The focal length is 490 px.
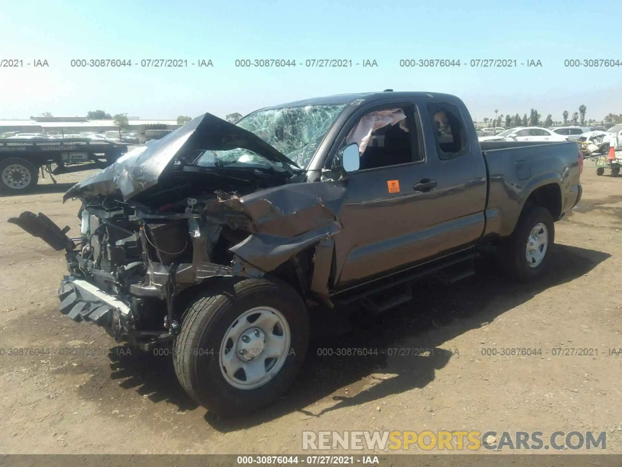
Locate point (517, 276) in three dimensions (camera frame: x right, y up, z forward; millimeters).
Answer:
(2284, -476, 5383)

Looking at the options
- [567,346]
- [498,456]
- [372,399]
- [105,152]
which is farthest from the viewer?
[105,152]

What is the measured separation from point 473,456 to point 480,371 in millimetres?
996

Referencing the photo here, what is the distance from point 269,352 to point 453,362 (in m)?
1.53

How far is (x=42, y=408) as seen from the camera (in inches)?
129

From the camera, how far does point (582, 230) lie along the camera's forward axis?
316 inches

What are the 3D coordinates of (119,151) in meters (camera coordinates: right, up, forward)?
(-6.00, 2.57, 15.20)

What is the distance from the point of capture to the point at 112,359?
3.95 meters

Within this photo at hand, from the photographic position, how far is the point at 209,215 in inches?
120

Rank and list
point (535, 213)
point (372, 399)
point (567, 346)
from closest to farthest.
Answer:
point (372, 399) < point (567, 346) < point (535, 213)

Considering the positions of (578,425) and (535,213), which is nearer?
(578,425)

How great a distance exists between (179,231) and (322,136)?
1343mm

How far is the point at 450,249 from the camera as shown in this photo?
182 inches

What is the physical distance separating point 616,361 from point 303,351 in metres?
2.46

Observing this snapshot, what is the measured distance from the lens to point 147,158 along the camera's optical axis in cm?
328

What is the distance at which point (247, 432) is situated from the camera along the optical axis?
9.91ft

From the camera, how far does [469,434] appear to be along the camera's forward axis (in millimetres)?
2957

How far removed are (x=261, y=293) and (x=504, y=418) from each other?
68.5 inches

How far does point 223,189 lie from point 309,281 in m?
0.90

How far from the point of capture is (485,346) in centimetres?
405

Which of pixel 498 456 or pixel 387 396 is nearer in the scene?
pixel 498 456

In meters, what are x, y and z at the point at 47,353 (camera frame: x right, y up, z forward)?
(-2.19, -1.00, 4.03)
